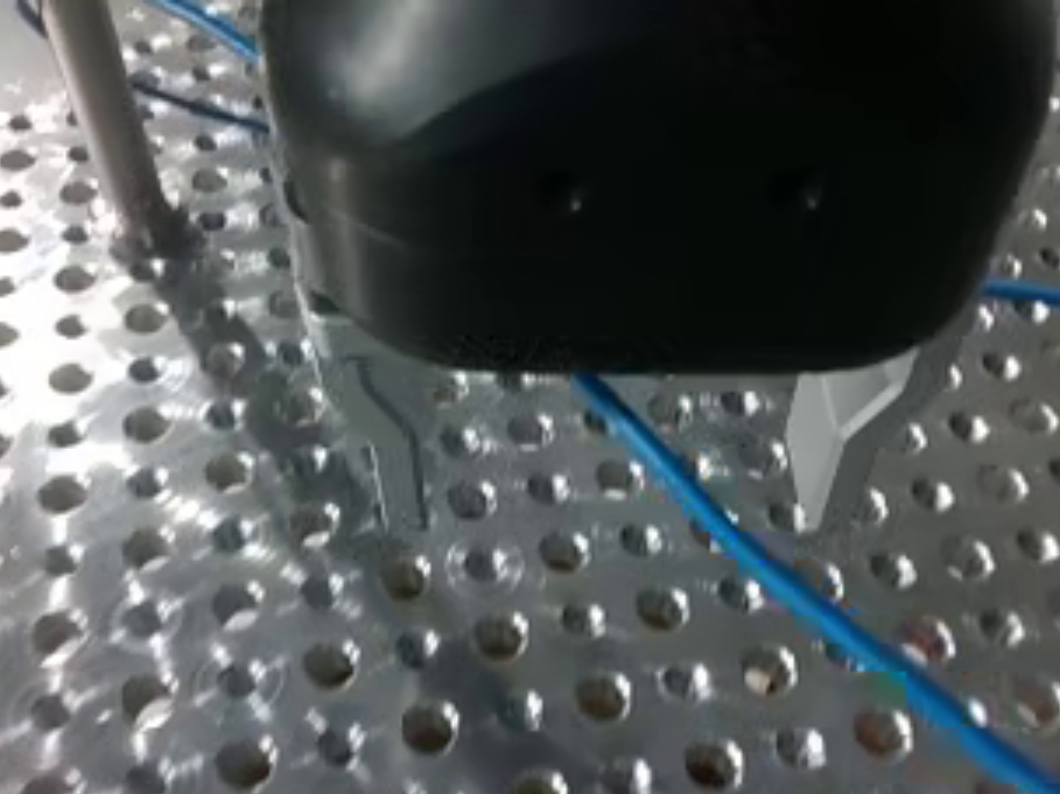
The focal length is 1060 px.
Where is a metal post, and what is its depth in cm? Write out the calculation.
Location: (110, 124)
Endpoints: (85, 134), (138, 116)
Apparent size = sqrt((138 - 85)^2 + (134 - 116)^2) = 56 px
Actual size: about 1.1 cm
Depth = focal length * actual size / apparent size = 1060 * 1.1 / 56 = 20.8 cm
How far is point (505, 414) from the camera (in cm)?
20.8
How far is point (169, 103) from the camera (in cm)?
26.3
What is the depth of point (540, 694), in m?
0.174
